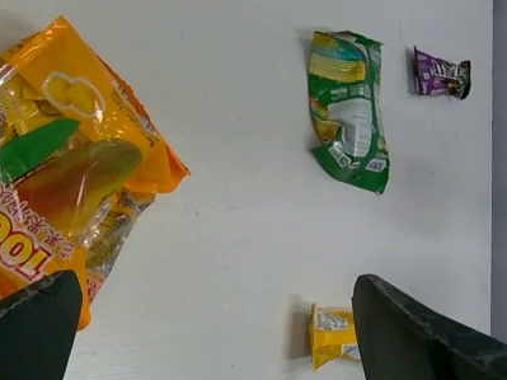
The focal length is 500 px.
Question: The distance from the gripper fingertips to the orange bag at [26, 181] is what? Roughly is fine. Don't use digits.
Answer: seventeen centimetres

Question: From the jaws, how far left or right is the yellow wrapper at [333, 339]? Roughly is fine. Don't use digits.
Answer: right by ten centimetres

Question: Does the green snack bag at [344, 60] sit on the left-hand side of the gripper in this picture?
Answer: nope

Question: Suppose you drive the end effector forward by 30 centimetres. Would you still come up short of the yellow wrapper at [333, 339]?
Answer: nope

Question: Is the green snack bag at [344, 60] still farther away than 56 centimetres along the line the tool tip is pointing?
Answer: nope

